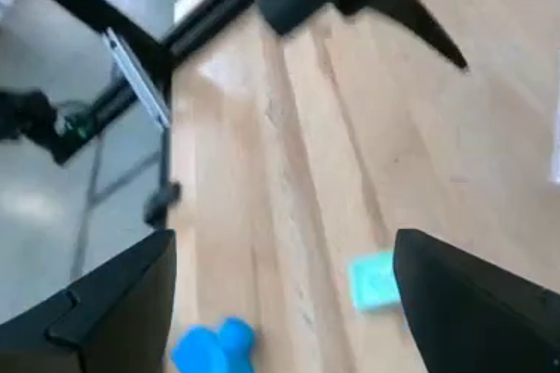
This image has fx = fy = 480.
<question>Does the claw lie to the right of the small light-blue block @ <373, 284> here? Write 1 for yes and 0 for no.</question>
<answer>0</answer>
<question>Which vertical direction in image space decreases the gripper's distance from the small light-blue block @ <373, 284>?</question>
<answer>down</answer>
